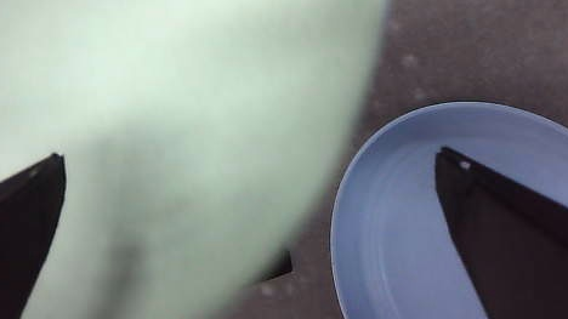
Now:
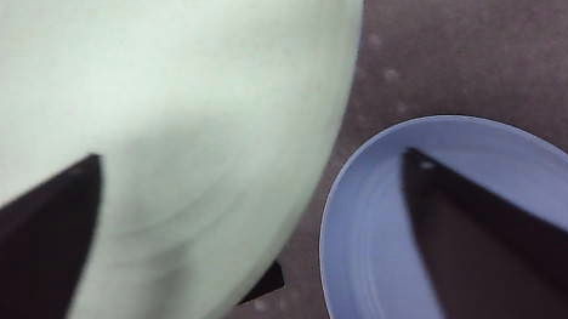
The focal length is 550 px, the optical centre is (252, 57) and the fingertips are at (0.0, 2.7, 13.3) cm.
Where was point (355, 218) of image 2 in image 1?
[367, 206]
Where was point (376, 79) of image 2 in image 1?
[394, 65]
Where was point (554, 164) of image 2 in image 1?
out of view
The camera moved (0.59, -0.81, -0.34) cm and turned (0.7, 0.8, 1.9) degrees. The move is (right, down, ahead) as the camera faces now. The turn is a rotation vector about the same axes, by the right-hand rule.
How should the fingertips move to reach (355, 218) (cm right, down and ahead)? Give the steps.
Match in image 1: (367, 206)
Lens distortion: small
Without the rotation = (367, 206) rotated by (-0.7, -0.8, -1.9) degrees = (364, 209)
Disparity in x = 364 - 355 = 9 px, too small to triangulate
Estimated depth ~ 36.9 cm
Right of the camera = (x - centre x) * depth / focal length = (355 - 252) * 36.9 / 550 = 6.9 cm
Down from the camera = (y - centre y) * depth / focal length = (218 - 57) * 36.9 / 550 = 10.8 cm
From the fingertips = (right, down, depth) - fingertips = (6.9, 10.8, 36.9) - (0.0, 2.7, 13.3) = (6.9, 8.1, 23.6) cm
Between the fingers? no
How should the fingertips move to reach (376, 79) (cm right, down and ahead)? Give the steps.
Match in image 1: (394, 65)
Lens distortion: small
Without the rotation = (394, 65) rotated by (-0.7, -0.8, -1.9) degrees = (386, 67)
Disparity in y = 67 - 79 = -12 px
Pixels from centre = 67 - 57 = 10 px
Depth = (focal length * move down - pixels from centre * move ahead) / disparity = (550 * (-0.81) - 10 * (-0.34)) / (-12) = (-445.5 - (-3.4)) / (-12) = -442.1 / (-12) = 36.8 cm
Right of the camera = (x - centre x) * depth / focal length = (376 - 252) * 36.8 / 550 = 8.3 cm
Down from the camera = (y - centre y) * depth / focal length = (79 - 57) * 36.8 / 550 = 1.5 cm
From the fingertips = (right, down, depth) - fingertips = (8.3, 1.5, 36.8) - (0.0, 2.7, 13.3) = (8.3, -1.2, 23.5) cm
Between the fingers? no
